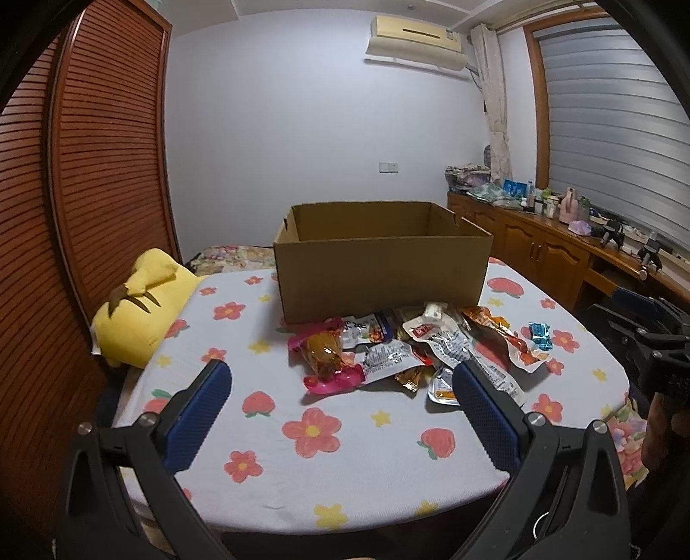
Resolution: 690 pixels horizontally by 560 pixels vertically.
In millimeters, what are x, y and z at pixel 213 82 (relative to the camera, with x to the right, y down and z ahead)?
(-1050, -1660, 1483)

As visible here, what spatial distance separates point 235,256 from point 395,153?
1563mm

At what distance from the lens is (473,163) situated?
210.3 centimetres

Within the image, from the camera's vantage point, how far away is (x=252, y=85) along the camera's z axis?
1.571m

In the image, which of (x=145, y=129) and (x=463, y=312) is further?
(x=145, y=129)

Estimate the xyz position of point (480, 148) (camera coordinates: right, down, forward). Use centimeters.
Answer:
(132.6, -132.3, 203.9)

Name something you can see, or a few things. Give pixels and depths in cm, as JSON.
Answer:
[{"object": "flowered tablecloth", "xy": [310, 465], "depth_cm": 18.6}, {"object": "open cardboard box", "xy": [379, 267], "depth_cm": 33.5}, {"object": "pink-wrapped snack", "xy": [325, 356], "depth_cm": 26.9}]

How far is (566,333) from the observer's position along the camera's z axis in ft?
1.006

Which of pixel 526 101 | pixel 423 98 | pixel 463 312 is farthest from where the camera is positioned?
pixel 423 98

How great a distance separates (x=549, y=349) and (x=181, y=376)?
0.484 m

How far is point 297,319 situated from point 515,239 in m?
1.639

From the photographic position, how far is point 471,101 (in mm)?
1814

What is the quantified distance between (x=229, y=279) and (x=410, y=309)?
0.357 metres

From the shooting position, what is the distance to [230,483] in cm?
16.3

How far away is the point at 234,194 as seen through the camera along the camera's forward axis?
6.488 ft

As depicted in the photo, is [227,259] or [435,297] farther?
[227,259]

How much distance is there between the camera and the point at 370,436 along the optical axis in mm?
213

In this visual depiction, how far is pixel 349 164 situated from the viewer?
2015 millimetres
